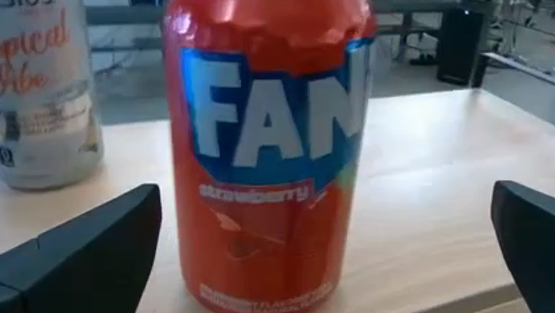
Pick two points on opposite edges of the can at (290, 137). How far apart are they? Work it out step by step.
Real span ≈ 5.9 cm
Edge pixels: (172, 137), (360, 137)
Apparent span = 360 − 172 = 188 px
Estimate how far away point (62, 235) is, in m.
0.077
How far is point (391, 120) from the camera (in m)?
0.330
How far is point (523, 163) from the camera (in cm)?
27.6
